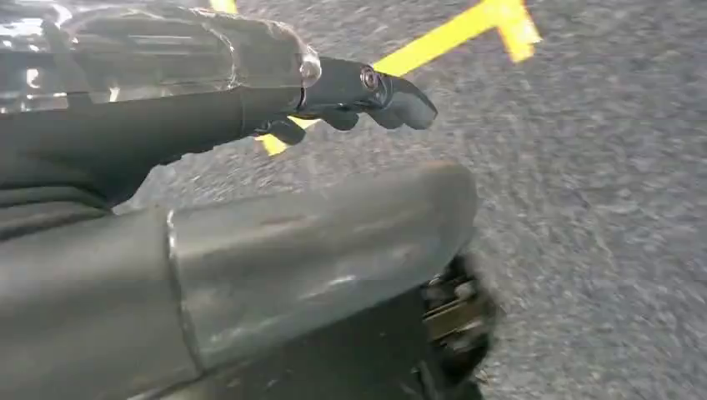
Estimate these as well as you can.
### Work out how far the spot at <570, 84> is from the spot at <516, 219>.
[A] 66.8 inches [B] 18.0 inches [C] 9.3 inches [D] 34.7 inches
[C]

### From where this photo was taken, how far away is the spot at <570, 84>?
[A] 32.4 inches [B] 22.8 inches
[B]

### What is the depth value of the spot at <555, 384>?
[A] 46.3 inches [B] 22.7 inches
[B]

